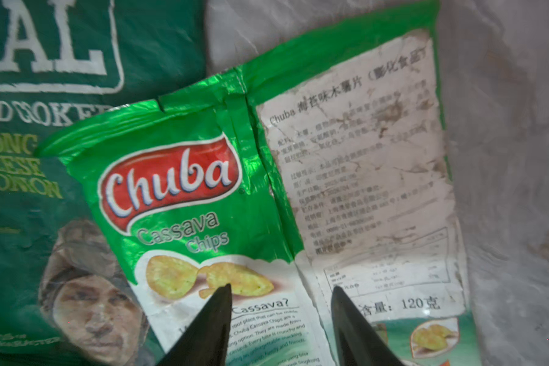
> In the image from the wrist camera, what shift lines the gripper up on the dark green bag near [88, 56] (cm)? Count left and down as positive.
+9.2, -9.4
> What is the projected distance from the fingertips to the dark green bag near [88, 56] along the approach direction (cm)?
4.8
